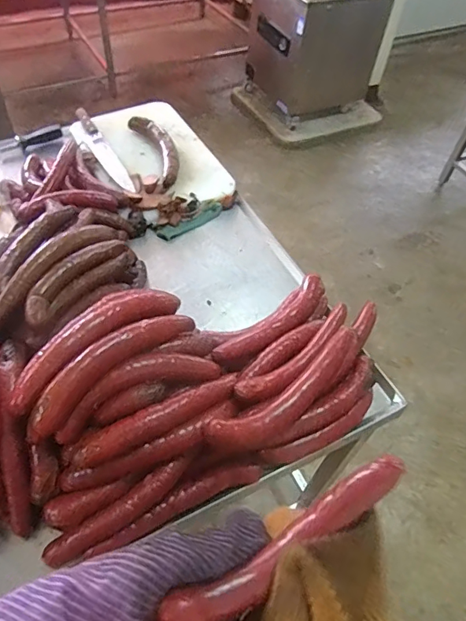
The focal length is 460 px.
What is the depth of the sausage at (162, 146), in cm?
118.1
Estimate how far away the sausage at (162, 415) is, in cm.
66.9
